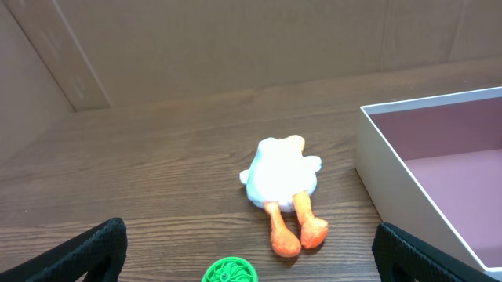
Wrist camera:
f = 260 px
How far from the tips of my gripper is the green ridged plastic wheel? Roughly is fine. Around 153 millimetres to the green ridged plastic wheel.
